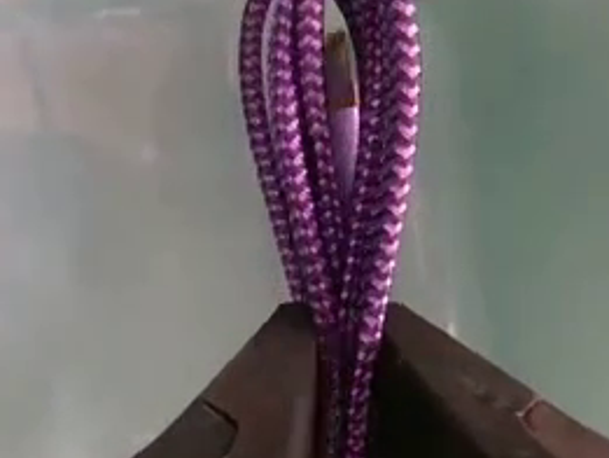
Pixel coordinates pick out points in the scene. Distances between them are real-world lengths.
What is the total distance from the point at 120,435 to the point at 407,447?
6.5cm

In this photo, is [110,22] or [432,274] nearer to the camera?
[110,22]

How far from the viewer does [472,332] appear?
14.8 centimetres

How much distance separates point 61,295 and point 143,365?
0.062 ft

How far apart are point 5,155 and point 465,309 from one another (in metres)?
0.089

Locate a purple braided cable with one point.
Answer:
(337, 103)

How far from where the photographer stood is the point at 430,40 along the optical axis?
133 millimetres

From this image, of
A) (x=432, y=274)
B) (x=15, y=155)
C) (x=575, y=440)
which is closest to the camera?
(x=575, y=440)

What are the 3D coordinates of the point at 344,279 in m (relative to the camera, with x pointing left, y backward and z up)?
(-0.005, -0.094, -0.006)

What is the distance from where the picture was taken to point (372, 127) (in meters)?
0.093

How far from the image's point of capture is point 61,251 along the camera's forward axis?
5.01 inches

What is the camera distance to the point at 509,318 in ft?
0.463

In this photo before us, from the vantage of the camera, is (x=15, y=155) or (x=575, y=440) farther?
(x=15, y=155)

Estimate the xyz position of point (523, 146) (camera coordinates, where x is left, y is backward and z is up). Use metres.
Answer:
(-0.037, -0.128, 0.014)

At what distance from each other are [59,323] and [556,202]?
0.282 feet

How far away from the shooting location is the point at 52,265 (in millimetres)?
127

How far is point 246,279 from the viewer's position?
0.139 meters

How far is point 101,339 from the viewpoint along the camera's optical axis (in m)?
0.130
